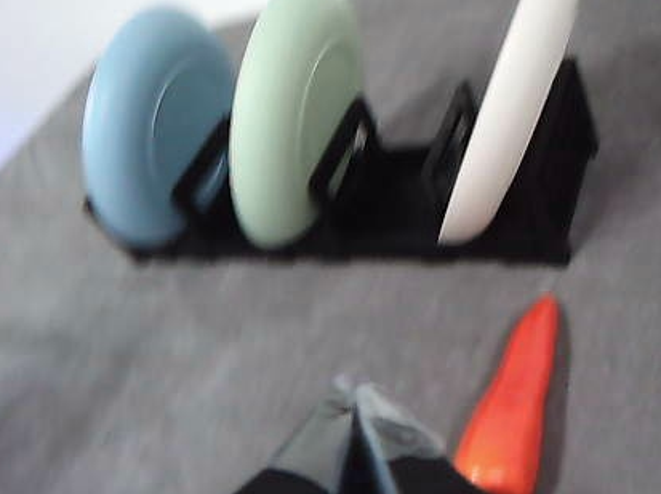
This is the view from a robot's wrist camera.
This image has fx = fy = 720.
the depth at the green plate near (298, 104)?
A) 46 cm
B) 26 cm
A)
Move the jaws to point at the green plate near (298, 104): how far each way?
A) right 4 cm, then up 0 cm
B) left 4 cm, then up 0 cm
B)
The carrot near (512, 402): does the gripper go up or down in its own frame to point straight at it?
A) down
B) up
A)
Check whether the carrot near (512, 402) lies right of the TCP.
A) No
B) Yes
B)
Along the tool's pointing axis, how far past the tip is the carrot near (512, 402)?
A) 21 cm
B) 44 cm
A)
